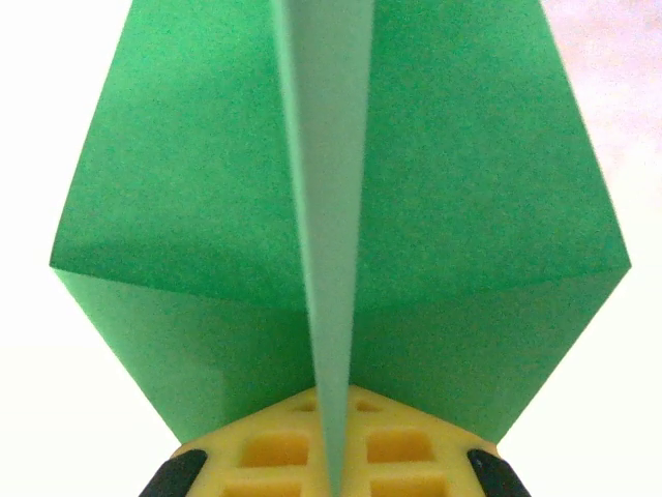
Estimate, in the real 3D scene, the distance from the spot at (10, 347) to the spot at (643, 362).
27.9 cm.

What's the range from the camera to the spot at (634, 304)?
15.8 cm.

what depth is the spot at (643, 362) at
16.0 cm.

